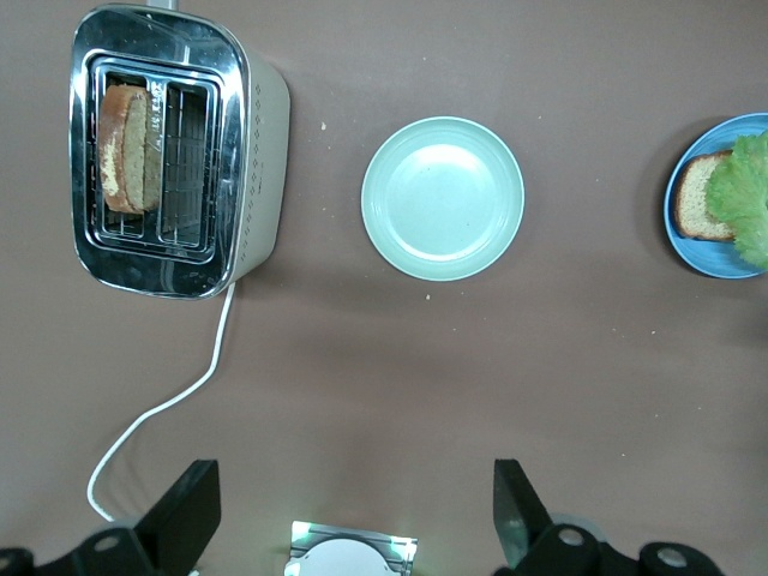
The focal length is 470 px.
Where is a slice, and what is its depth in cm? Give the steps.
Pixel: (694, 221)
Opposite edges: (701, 156), (704, 238)
Apparent size = sqrt((704 - 701)**2 + (238 - 156)**2) = 82 px
True size ~ 10.1 cm
Depth = focal length * true size / apparent size = 470 * 10.1 / 82 = 57.9 cm
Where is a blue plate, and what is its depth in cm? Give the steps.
Pixel: (444, 198)
Opposite edges: (442, 117), (442, 280)
Apparent size = 280 - 117 = 163 px
True size ~ 19.8 cm
Depth = focal length * true size / apparent size = 470 * 19.8 / 163 = 57.1 cm
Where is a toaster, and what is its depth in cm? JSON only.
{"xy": [220, 101], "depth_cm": 39.6}
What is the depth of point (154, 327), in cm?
64.4
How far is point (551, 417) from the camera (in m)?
0.669
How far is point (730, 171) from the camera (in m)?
0.550
